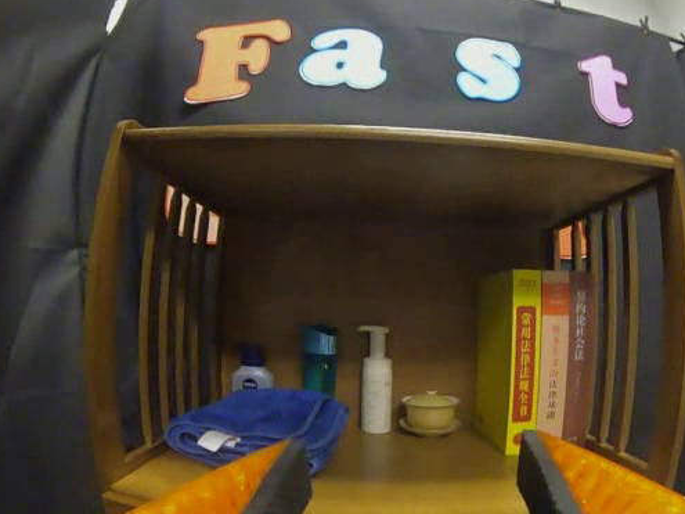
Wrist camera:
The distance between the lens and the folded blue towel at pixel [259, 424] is 48.8 centimeters.
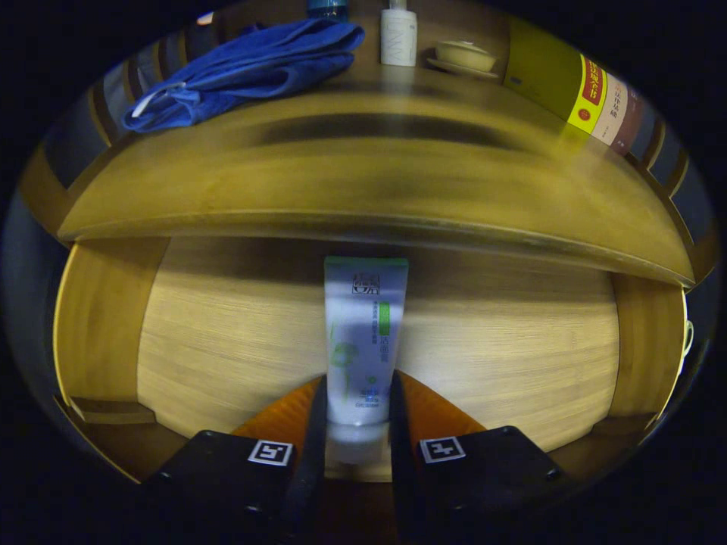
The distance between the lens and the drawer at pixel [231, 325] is 17.7 centimeters.
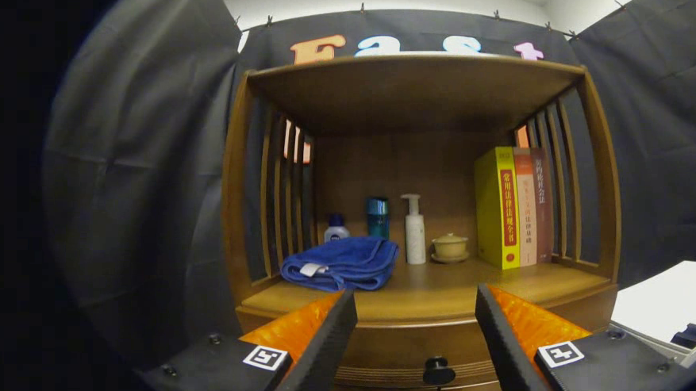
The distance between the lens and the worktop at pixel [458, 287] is 38.2 centimeters.
